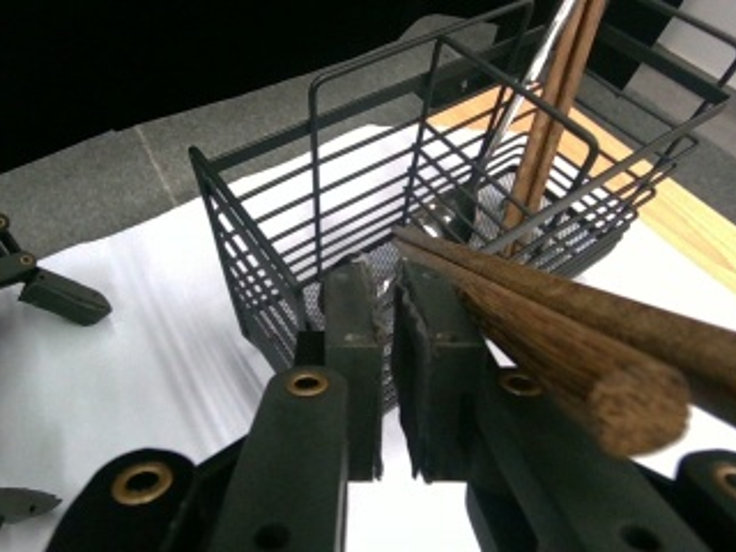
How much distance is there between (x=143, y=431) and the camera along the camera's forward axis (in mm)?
238

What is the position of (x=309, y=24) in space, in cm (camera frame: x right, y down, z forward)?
(-14.0, -59.9, 117.6)

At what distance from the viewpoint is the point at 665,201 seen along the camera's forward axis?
0.39 metres

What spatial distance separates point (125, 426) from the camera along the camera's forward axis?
0.783ft

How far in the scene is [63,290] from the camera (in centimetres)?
24.0

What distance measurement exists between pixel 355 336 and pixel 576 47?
209 millimetres

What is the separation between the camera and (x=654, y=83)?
5.209ft

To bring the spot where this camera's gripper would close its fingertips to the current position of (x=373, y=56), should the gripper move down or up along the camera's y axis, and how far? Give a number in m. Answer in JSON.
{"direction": "up", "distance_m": 0.087}

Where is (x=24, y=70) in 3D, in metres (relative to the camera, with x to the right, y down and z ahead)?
(-0.665, -0.399, 0.917)

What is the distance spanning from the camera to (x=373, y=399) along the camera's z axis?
0.265 ft

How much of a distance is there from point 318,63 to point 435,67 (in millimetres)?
1184

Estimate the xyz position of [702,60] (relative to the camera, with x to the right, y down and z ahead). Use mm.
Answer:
(966, -623, 1498)

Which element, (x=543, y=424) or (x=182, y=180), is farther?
(x=182, y=180)

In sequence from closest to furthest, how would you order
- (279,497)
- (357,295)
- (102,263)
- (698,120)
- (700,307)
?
1. (279,497)
2. (357,295)
3. (698,120)
4. (102,263)
5. (700,307)

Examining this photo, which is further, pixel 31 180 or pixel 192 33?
pixel 31 180

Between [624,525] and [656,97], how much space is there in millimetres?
1804

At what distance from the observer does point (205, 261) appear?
0.978ft

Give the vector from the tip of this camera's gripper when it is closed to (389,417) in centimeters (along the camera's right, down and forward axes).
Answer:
(0.9, 6.5, 14.0)

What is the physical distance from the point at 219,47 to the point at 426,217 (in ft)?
3.39

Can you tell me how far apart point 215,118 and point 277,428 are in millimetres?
1352

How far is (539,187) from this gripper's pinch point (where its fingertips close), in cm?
15.8

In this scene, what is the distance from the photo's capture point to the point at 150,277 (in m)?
0.29

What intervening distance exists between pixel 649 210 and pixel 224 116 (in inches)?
44.98

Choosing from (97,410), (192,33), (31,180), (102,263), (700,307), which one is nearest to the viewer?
(97,410)

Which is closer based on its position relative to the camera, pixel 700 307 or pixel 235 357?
pixel 235 357

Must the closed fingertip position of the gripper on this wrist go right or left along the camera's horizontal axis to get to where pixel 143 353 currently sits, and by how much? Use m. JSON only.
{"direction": "left", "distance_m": 0.122}

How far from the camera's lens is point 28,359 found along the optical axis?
0.830 ft
